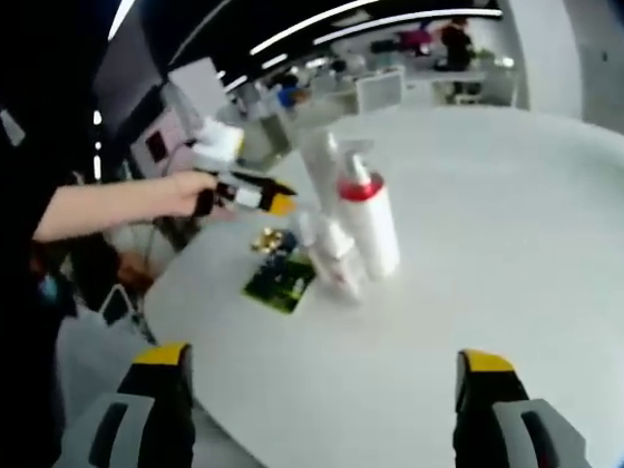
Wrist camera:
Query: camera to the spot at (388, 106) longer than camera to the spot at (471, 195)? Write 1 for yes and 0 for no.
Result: 1
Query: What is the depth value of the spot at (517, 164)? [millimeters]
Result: 340 mm
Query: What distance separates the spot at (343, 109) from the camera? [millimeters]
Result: 2322 mm
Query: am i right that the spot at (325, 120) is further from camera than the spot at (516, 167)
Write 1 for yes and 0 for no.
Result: 1
